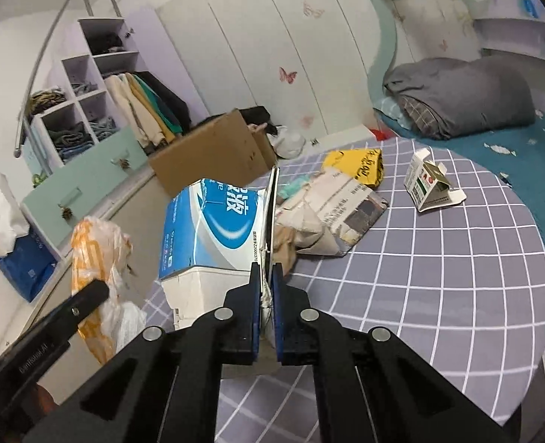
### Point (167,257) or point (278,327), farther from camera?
point (167,257)

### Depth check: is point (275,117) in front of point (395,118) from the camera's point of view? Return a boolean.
false

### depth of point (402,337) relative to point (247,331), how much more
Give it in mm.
approx. 73 millimetres

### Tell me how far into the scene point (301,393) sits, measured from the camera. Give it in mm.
approx. 144 millimetres

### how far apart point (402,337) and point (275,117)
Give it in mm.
approx. 1580 millimetres

